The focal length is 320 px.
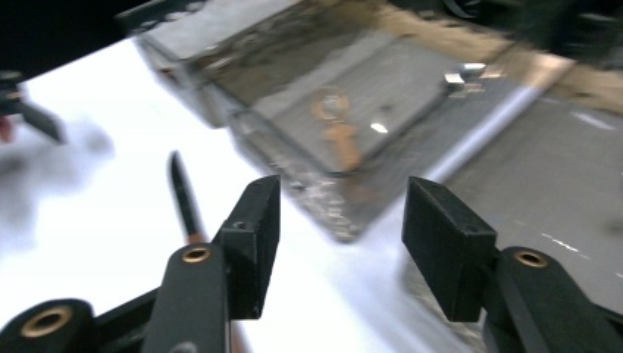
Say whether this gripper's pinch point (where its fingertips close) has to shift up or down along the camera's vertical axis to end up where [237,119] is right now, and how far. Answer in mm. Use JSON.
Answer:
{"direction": "up", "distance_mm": 49}

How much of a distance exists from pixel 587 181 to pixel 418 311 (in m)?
0.16

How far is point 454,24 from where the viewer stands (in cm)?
33.7

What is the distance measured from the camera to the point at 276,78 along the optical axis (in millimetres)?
352

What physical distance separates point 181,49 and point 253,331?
0.35 metres

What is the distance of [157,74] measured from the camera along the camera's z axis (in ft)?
1.20

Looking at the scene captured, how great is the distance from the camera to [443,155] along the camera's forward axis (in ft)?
0.82

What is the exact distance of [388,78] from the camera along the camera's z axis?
331 mm

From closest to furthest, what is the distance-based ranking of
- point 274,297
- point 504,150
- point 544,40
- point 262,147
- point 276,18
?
1. point 274,297
2. point 262,147
3. point 504,150
4. point 544,40
5. point 276,18

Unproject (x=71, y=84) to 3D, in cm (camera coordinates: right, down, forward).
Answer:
(-31.7, -12.2, 41.9)

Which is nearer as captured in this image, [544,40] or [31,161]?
[544,40]

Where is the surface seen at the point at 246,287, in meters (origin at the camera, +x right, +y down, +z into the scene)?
(-0.015, 0.025, 0.071)

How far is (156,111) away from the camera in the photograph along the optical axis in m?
0.35

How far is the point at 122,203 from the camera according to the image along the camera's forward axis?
274mm

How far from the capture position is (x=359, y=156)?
0.883 feet

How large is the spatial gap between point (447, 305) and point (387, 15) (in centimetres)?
37.7

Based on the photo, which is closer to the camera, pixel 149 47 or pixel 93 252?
pixel 93 252

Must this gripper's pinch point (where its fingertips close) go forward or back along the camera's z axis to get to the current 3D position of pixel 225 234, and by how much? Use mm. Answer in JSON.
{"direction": "back", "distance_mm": 43}

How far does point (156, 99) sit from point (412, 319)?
1.138 ft

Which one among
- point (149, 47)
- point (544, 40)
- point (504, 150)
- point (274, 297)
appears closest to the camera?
point (274, 297)

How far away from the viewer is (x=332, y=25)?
1.346 feet

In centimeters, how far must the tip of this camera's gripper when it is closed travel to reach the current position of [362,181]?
6.9

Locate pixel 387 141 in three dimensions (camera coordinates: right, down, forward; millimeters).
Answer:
(41, -19, 172)

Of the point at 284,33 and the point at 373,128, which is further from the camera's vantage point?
the point at 284,33

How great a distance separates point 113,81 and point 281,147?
33.3 cm

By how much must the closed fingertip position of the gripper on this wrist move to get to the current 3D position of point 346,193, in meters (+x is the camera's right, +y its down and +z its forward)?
(0.010, 0.003, 0.062)

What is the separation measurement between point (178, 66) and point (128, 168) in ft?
0.36
